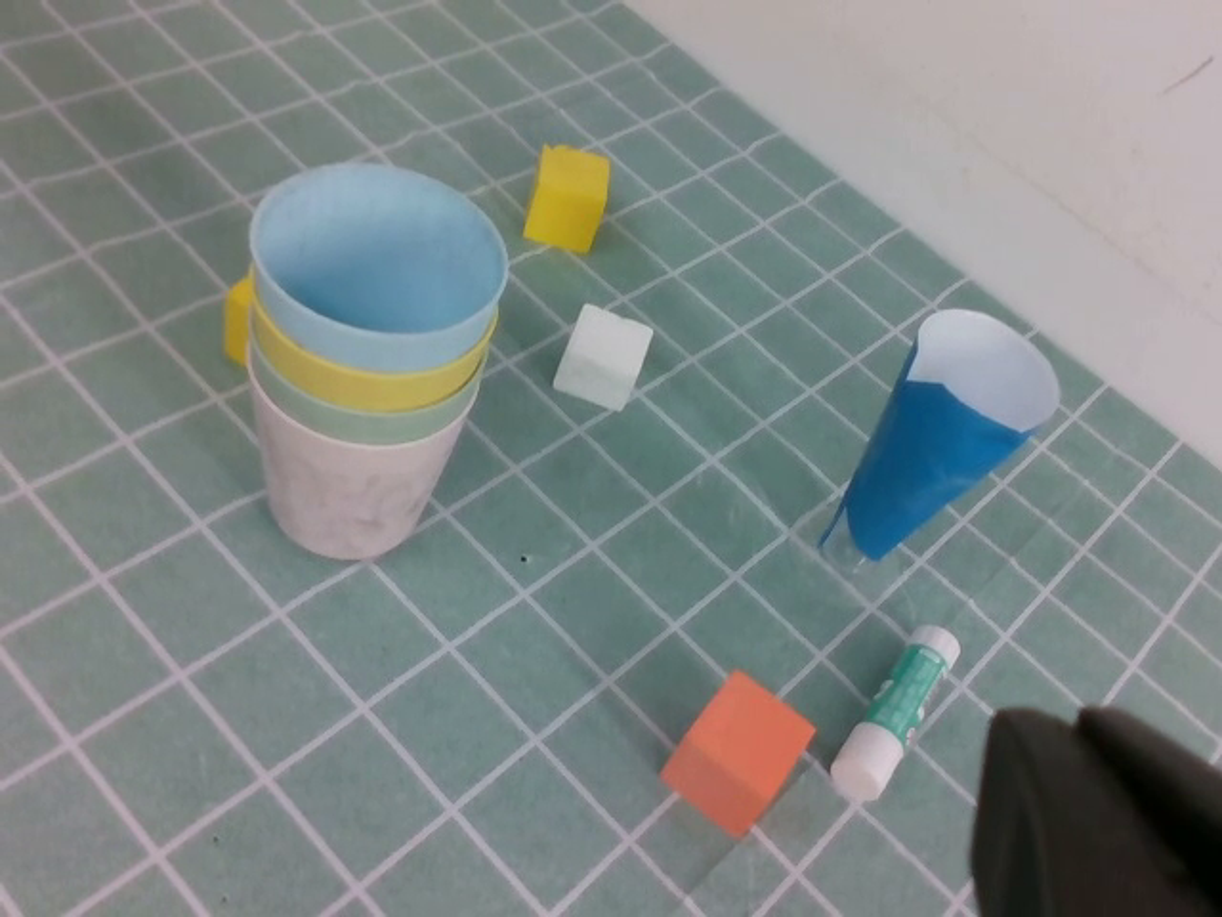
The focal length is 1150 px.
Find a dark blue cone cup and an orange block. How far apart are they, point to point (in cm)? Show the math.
Dark blue cone cup: pixel (934, 447), depth ≈ 41.7 cm
Orange block: pixel (741, 753), depth ≈ 39.1 cm
Offset across the image ≈ 12.7 cm
Depth offset = 41.7 − 39.1 = 2.6 cm
Straight-line distance = √(offset across the image² + depth offset²) = √(12.7² + 2.6²) = 13.0 cm
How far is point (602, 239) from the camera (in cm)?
59.5
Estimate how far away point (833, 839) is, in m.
0.421
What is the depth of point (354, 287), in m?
0.390
